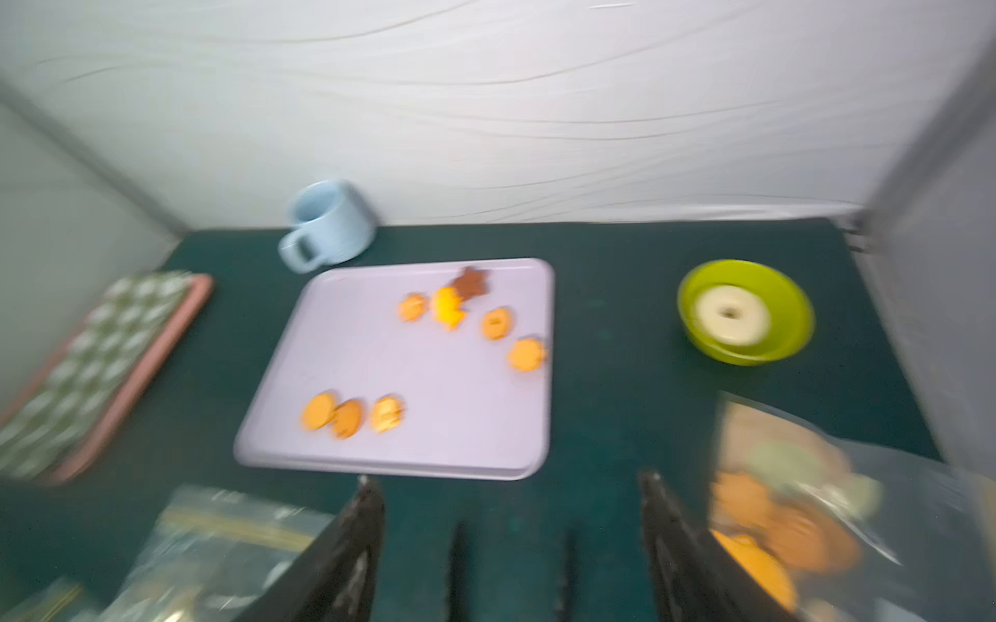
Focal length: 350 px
Along the gripper's pointing direction, the dark brown star lies ahead of the fingertips by 39.3 cm.
Right now, the lilac tray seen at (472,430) is 31.6 cm from the gripper tips.
The lateral offset of the dark brown star from the gripper fingertips is 6.3 cm left.
